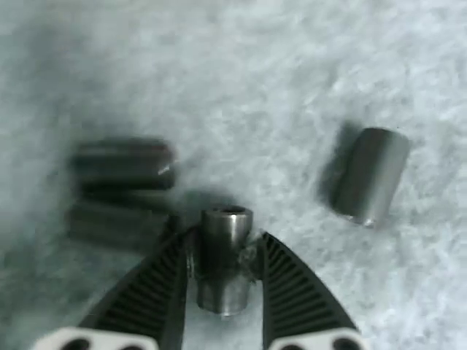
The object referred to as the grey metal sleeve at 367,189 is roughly 3 cm long.
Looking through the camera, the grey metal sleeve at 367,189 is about 11 cm away.
